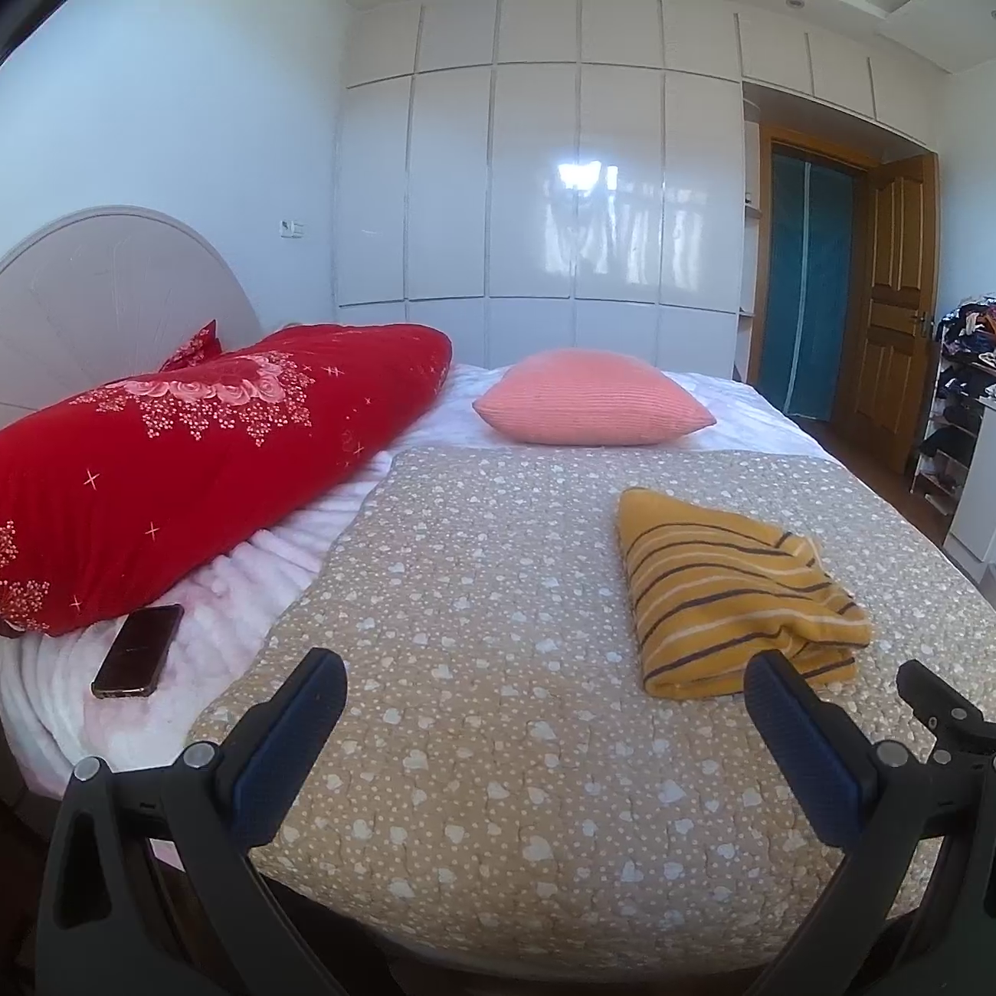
In the photo, is the red floral bolster right or left of the pink cushion seen at x=591, y=399?
[A] right
[B] left

[B] left

Relative to the red floral bolster, is the pink cushion seen at x=591, y=399 closer to or farther from the camera?
[A] farther
[B] closer

[A] farther

